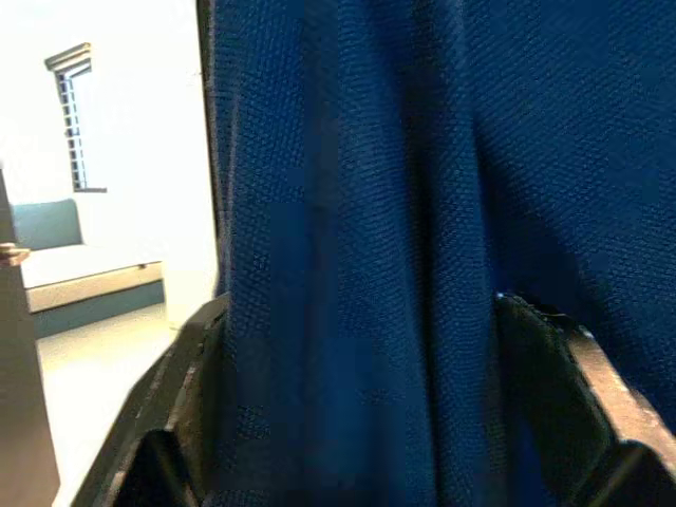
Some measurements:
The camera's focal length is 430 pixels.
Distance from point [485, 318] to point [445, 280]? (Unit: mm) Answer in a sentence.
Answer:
As the crow flies, point [445, 280] to point [485, 318] is 13 millimetres.
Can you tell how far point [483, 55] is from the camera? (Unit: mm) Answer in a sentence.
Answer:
The z-distance from the camera to point [483, 55] is 85 millimetres.
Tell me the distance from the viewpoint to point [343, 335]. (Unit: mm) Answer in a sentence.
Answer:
Along the camera's viewing axis, point [343, 335] is 86 millimetres out.
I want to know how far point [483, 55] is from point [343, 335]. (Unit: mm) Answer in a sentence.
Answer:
The actual distance between point [483, 55] and point [343, 335] is close to 63 millimetres.
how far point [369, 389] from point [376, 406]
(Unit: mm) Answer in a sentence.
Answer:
Measured point to point, point [369, 389] and point [376, 406] are 4 millimetres apart.
